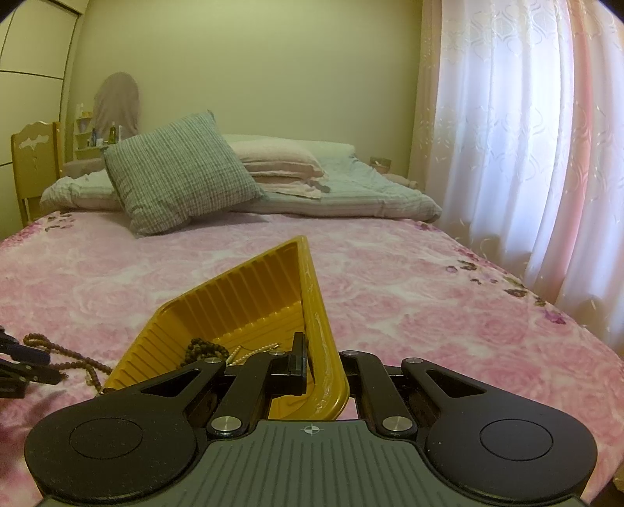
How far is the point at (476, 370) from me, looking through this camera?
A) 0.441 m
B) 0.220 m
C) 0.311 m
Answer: C
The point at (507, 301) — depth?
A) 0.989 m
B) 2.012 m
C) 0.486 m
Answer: C
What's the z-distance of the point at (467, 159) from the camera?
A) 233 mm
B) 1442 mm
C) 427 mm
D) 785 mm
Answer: B
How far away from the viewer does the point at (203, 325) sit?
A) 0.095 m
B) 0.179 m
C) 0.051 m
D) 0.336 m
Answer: D
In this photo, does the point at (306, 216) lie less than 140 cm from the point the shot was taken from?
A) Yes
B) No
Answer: A
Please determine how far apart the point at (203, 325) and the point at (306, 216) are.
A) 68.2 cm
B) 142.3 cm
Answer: A
